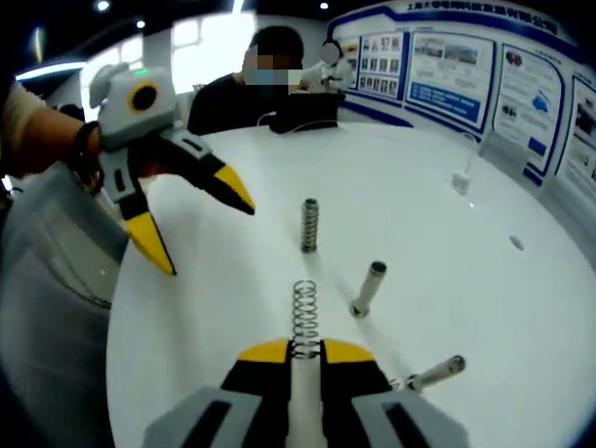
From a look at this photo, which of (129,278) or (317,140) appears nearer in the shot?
(129,278)

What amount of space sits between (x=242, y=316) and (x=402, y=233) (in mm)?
204

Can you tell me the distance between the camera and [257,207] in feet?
0.929

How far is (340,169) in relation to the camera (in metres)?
0.384

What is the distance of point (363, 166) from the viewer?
40.2 cm

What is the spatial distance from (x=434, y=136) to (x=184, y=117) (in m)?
4.490

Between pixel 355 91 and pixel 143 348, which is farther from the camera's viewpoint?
pixel 355 91

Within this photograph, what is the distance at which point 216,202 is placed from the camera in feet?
0.962

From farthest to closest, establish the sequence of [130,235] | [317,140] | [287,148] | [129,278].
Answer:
[317,140] → [287,148] → [129,278] → [130,235]

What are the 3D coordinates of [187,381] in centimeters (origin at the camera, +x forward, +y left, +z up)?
(11.2, 8.4, -11.3)

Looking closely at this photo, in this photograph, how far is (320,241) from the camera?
232 millimetres

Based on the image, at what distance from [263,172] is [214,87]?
1.598 feet

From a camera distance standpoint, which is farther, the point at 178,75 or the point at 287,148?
the point at 178,75

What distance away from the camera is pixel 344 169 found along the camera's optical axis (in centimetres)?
38.4

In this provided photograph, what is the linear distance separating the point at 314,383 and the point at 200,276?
0.463 feet

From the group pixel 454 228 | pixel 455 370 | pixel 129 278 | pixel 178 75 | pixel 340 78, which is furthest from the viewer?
pixel 178 75

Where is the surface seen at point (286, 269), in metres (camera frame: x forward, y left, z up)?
(0.201, 0.011, -0.043)

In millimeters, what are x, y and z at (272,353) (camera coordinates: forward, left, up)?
(80, 12, -55)

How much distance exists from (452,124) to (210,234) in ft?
8.274

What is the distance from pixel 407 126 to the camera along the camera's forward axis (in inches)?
93.12

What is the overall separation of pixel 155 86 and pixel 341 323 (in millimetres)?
249

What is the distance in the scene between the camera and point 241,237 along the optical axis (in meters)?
0.235

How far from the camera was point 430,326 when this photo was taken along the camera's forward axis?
0.147 m
